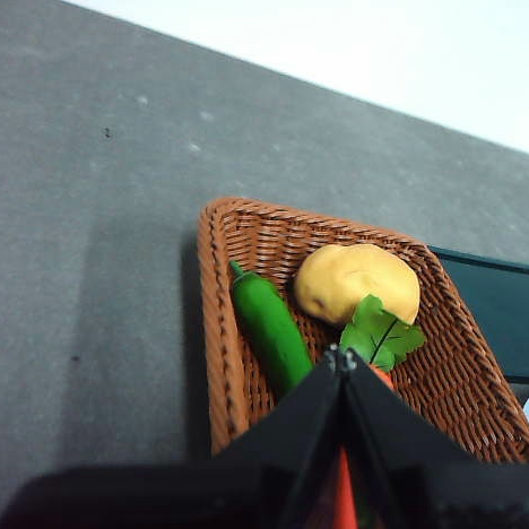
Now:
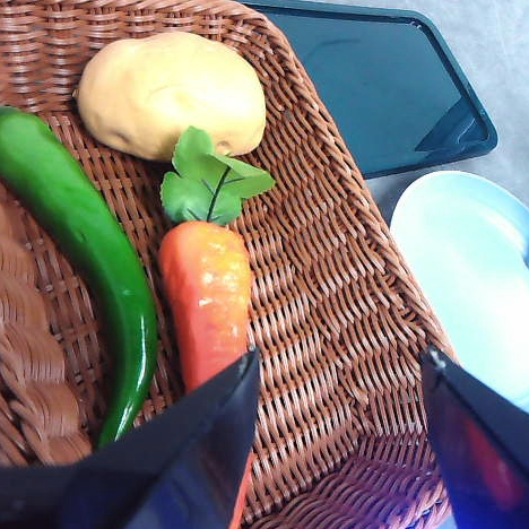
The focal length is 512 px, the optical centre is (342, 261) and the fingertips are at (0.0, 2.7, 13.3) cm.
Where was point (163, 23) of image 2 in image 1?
[356, 241]
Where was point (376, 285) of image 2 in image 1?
[507, 451]
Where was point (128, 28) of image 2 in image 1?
[334, 242]
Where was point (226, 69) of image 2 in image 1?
[397, 267]
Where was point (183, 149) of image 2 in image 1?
[362, 309]
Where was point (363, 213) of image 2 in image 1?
[495, 385]
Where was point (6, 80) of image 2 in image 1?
[253, 263]
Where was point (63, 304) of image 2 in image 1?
[256, 410]
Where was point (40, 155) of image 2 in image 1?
[270, 301]
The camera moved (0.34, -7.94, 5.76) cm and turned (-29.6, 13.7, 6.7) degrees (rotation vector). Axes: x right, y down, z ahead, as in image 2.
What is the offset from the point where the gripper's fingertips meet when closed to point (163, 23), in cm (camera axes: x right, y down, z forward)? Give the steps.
Match in image 1: (356, 241)
Lens distortion: small
Without the rotation = (356, 241) rotated by (29.6, -13.7, -6.7) degrees = (199, -56)
Shift in y = -56 − 23 = -79 px
Pixels from centre = -56 − 261 = -317 px
Depth = (focal length × move down − pixels from centre × move ahead) / shift = (512 × (-7.94) − (-317) × 5.76) / (-79) = (-4065.28 − (-1825.92)) / (-79) = -2239.36 / (-79) = 28.3 cm
Right of the camera = (x − centre x) × depth / focal length = (163 − 342) × 28.3 / 512 = -9.9 cm
Down from the camera = (y − centre y) × depth / focal length = (23 − 261) × 28.3 / 512 = -13.2 cm
Offset = (right, down, depth) − fingertips = (-9.9, -13.2, 28.3) − (0.0, 2.7, 13.3) = (-9.9, -15.9, 15.0) cm
Is that point where the fingertips would close? no
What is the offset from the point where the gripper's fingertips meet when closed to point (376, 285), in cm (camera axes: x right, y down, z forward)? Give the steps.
Match in image 1: (507, 451)
Lens distortion: small
Without the rotation = (507, 451) rotated by (29.6, -13.7, -6.7) degrees = (377, 163)
Shift in y = 163 − 285 = -122 px
Pixels from centre = 163 − 261 = -98 px
Depth = (focal length × move down − pixels from centre × move ahead) / shift = (512 × (-7.94) − (-98) × 5.76) / (-122) = (-4065.28 − (-564.48)) / (-122) = -3500.8 / (-122) = 28.7 cm
Right of the camera = (x − centre x) × depth / focal length = (376 − 342) × 28.7 / 512 = 1.9 cm
Down from the camera = (y − centre y) × depth / focal length = (285 − 261) × 28.7 / 512 = 1.3 cm
Offset = (right, down, depth) − fingertips = (1.9, 1.3, 28.7) − (0.0, 2.7, 13.3) = (1.9, -1.4, 15.4) cm
Is that point where the fingertips would close? no
